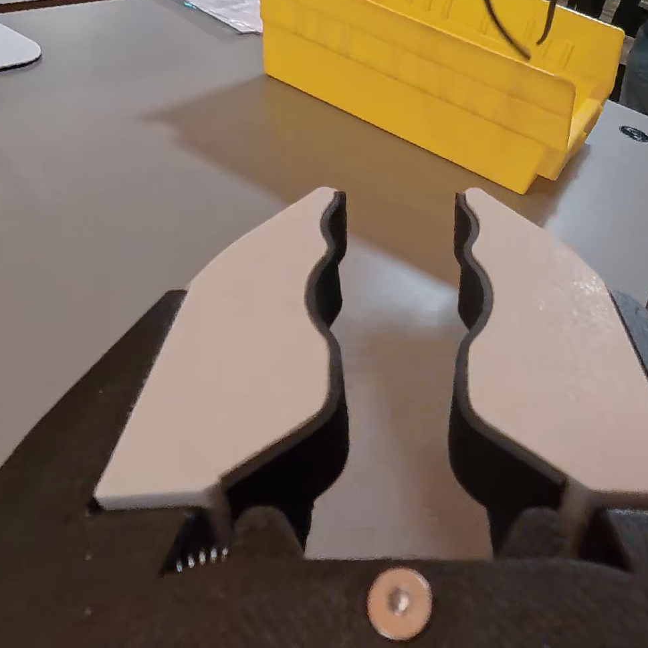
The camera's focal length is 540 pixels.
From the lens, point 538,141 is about fourteen inches away.
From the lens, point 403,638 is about two inches away.
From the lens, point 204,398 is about three inches away.
